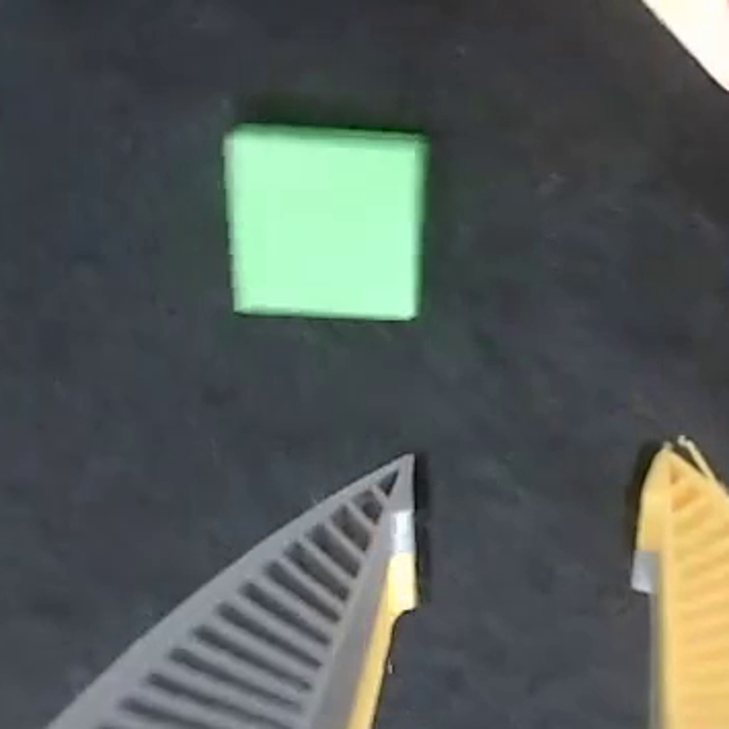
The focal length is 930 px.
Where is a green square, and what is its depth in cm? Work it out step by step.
Pixel: (327, 224)
Opposite edges: (227, 217), (421, 227)
Span in pixels = √((421 - 227)² + (227 - 217)²) = 194 px
Physical span ≈ 3.7 cm
Distance from the camera = focal length · physical span / span in pixels = 930 · 3.7 / 194 = 17.7 cm
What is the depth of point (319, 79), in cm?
17.3
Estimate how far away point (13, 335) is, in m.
0.194
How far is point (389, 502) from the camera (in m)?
0.117
